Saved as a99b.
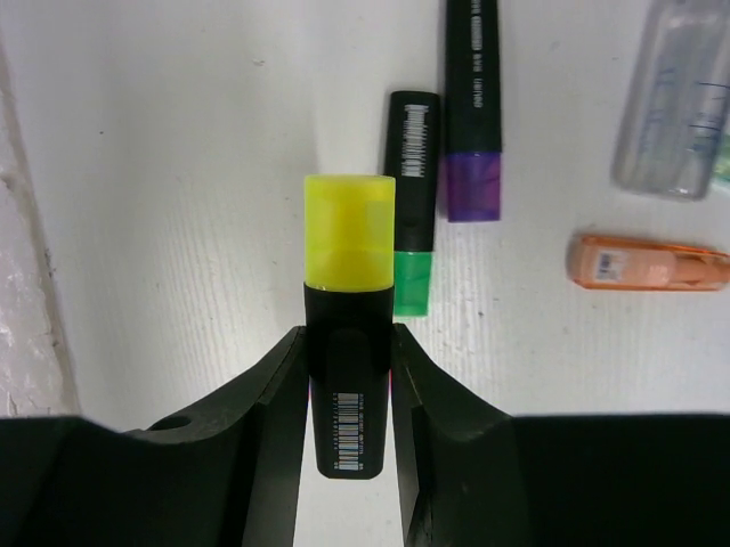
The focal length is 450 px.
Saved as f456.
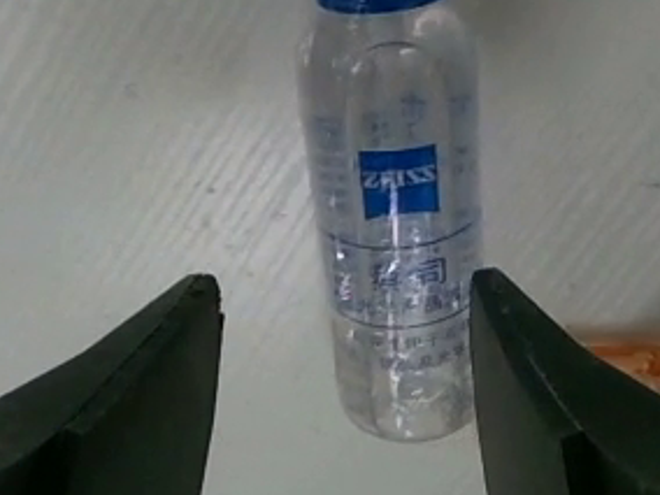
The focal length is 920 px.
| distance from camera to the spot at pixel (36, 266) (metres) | 0.201 |
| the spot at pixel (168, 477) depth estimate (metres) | 0.115 |
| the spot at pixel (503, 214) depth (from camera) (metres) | 0.200 |
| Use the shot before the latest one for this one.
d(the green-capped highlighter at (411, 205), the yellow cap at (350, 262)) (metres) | 0.091 |
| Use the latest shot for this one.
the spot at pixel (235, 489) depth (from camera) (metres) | 0.238 |
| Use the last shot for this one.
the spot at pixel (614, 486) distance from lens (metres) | 0.066 |
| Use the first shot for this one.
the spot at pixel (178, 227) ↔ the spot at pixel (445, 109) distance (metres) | 0.139 |
